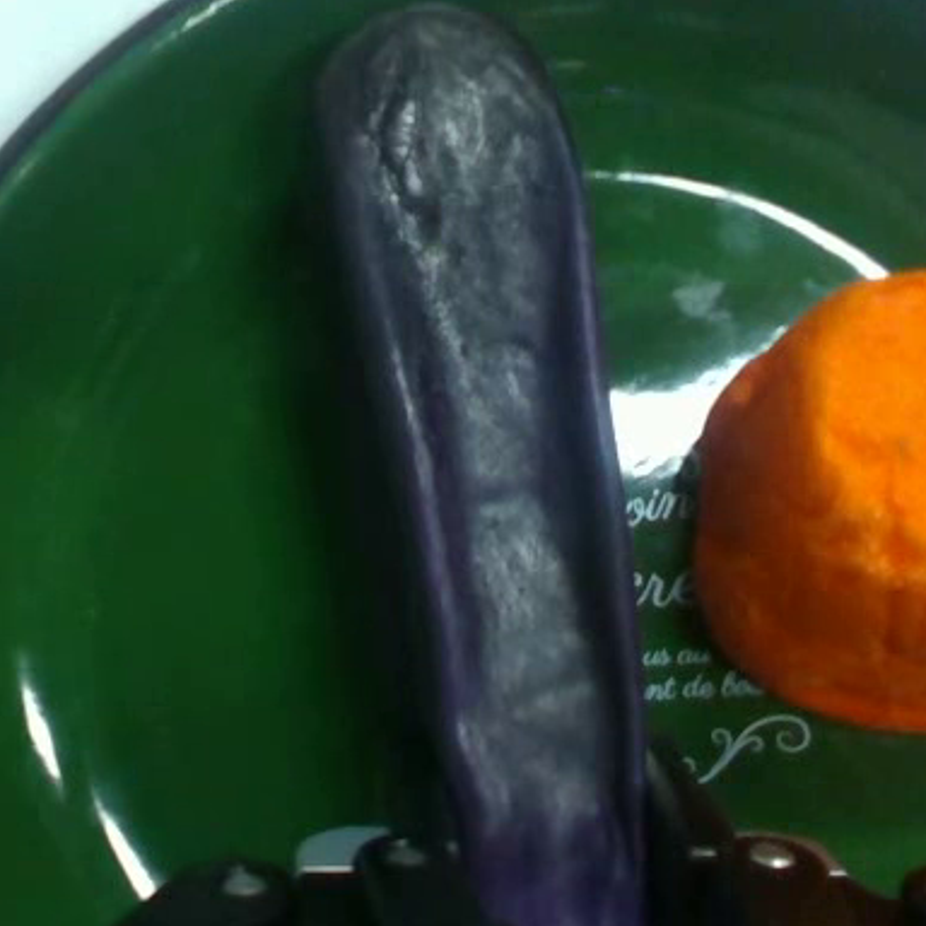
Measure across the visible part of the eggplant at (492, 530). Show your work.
Physical span ≈ 2.6 cm
Edges: (415, 546), (621, 506)
Span in pixels = √((621 − 415)² + (546 − 506)²) = 210 px
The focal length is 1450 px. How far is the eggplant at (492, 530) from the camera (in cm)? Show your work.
Depth = focal length × physical span ÷ span in pixels = 1450 × 2.6 ÷ 210 = 18.0 cm
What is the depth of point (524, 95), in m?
0.188
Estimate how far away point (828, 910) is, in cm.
12.4
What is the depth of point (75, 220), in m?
0.229
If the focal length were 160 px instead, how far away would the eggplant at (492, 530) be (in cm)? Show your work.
Depth = focal length × physical span ÷ span in pixels = 160 × 2.6 ÷ 210 = 2.0 cm
